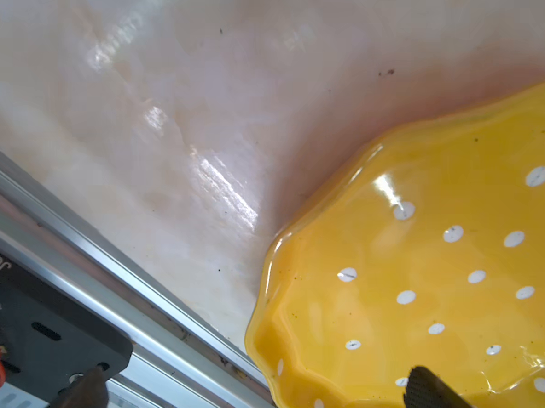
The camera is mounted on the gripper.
1. Is the yellow dotted plate at pixel (495,253) left or right of the gripper, and by how much? Give it in cm. A rough figure will do. Don't use digits.
right eleven centimetres
2. How far must you still advance to be level with the yellow dotted plate at pixel (495,253)? Give it in cm. A rough figure will do. Don't use digits.
five centimetres
